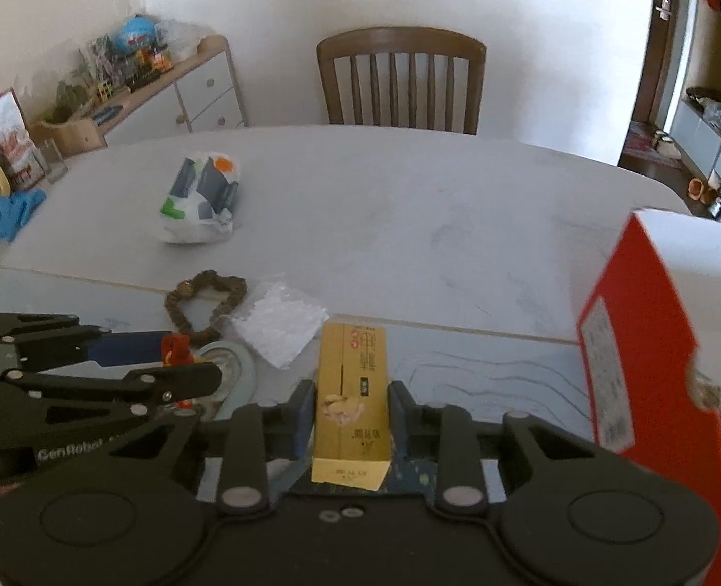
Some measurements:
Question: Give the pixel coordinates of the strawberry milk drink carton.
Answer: I can't tell, because I don't see any strawberry milk drink carton.

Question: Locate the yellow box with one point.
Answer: [353, 396]

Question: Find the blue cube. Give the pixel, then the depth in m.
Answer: There isn't a blue cube in this view.

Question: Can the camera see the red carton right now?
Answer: Yes

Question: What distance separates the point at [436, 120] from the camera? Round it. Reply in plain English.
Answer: Somewhere near 1.00 metres.

